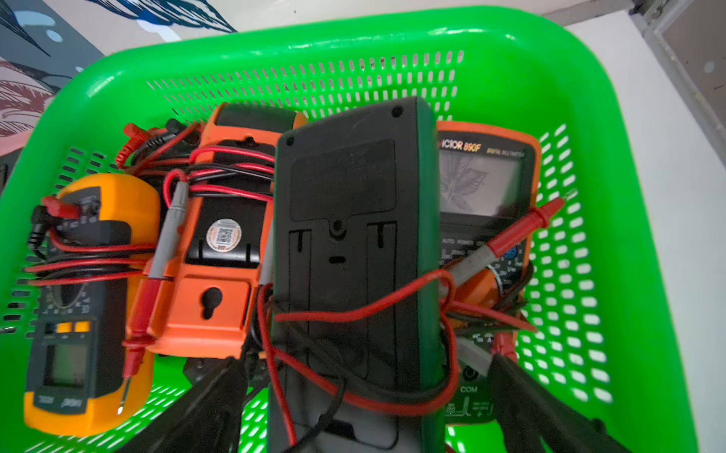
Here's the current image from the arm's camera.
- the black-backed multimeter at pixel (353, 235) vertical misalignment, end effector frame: 33 millimetres up
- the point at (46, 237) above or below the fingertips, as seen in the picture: above
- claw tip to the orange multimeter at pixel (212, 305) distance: 101 millimetres
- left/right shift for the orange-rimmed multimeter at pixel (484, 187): 66 millimetres right
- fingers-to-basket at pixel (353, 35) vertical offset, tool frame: 116 millimetres up
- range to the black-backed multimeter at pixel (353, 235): 112 millimetres
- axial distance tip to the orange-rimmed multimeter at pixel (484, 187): 74 millimetres
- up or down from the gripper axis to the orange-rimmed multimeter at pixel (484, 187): up
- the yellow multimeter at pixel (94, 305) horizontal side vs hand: left
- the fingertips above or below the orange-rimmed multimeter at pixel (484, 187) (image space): below
